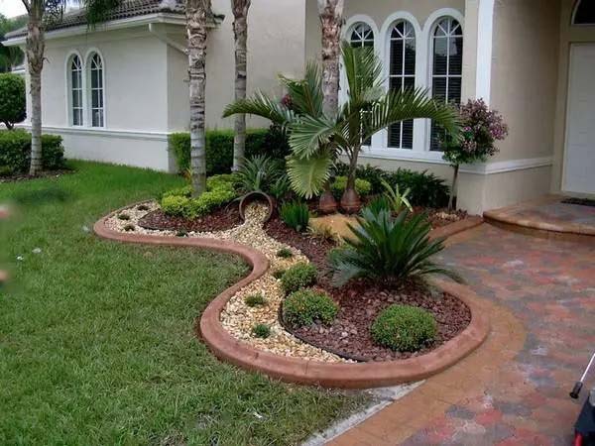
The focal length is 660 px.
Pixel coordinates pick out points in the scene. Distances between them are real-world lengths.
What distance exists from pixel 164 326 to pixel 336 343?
1.38 meters

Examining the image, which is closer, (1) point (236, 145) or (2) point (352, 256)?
(2) point (352, 256)

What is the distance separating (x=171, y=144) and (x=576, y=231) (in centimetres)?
833

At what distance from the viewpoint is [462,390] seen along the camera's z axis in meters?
4.37

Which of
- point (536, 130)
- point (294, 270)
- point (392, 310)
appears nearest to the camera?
point (392, 310)

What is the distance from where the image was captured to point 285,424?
12.7 feet

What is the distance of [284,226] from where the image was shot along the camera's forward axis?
827cm

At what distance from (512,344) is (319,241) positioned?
303 centimetres

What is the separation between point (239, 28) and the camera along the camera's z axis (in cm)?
1020

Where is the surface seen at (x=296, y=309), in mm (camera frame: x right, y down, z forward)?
(-12, 688, 5238)

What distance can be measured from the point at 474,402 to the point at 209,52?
11.6 metres

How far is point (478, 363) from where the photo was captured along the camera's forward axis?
479 cm

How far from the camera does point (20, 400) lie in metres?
4.04

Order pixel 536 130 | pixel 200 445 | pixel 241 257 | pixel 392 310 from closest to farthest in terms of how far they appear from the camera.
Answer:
pixel 200 445 → pixel 392 310 → pixel 241 257 → pixel 536 130

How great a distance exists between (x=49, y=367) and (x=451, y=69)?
8007 millimetres

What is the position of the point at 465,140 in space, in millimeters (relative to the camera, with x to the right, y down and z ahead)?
(2244, -1106, 8820)

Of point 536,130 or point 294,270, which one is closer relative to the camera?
point 294,270

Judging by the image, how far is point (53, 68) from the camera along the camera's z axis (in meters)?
17.4

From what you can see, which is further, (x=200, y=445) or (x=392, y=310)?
(x=392, y=310)

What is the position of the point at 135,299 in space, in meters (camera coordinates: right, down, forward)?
(-1.42, 0.68, 5.80)

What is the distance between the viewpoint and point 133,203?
10.1 metres

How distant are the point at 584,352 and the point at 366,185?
472 centimetres

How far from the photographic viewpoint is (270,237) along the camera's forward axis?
7977 mm
